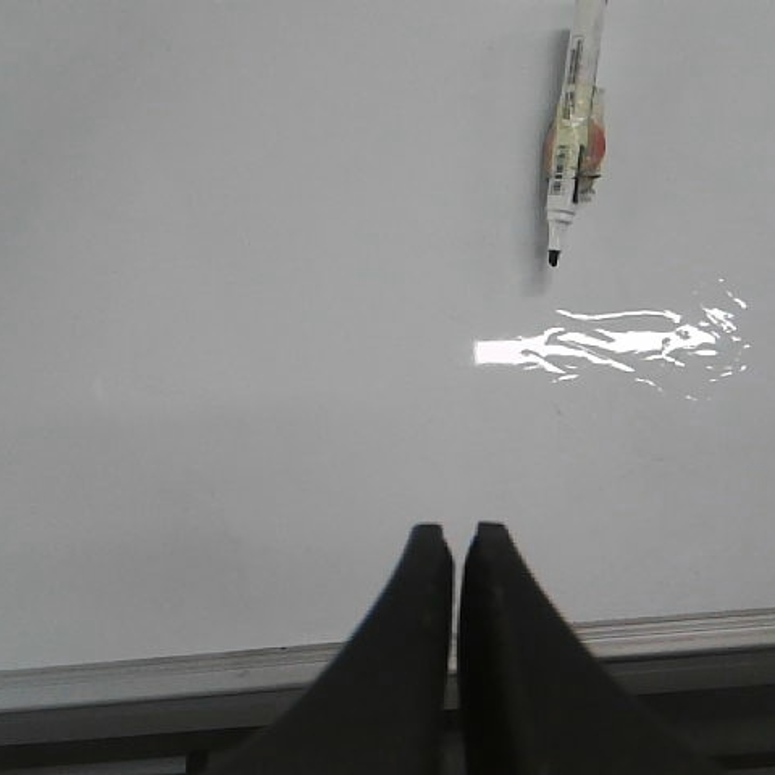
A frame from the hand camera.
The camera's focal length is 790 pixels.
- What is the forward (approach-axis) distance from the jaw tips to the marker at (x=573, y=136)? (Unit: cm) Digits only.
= 29.0
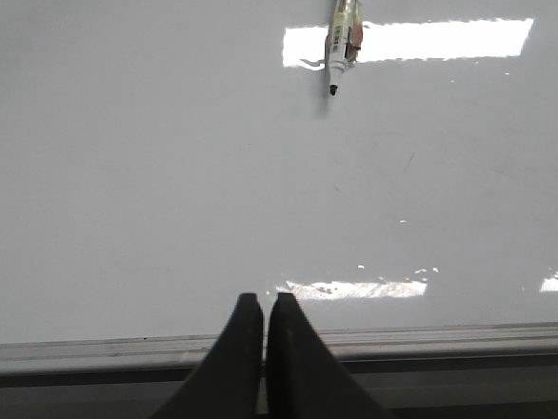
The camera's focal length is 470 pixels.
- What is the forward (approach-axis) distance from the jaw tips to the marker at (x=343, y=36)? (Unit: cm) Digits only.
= 29.4
